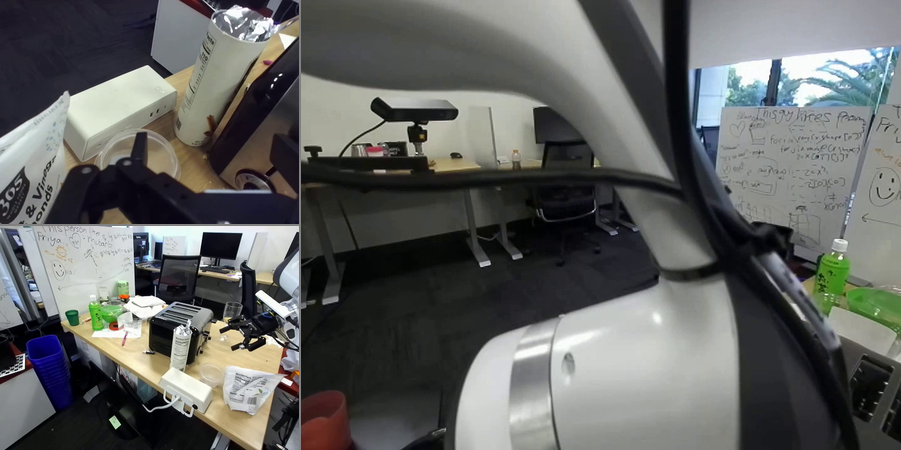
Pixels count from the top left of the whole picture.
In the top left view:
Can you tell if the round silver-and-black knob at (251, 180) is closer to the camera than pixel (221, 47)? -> Nope
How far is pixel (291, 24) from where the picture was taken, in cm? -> ~71.6 cm
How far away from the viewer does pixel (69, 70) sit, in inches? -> ~66.6 in
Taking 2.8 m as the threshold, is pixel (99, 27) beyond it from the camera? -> Nope
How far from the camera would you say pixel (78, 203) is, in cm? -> ~8.9 cm
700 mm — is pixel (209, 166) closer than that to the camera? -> Yep
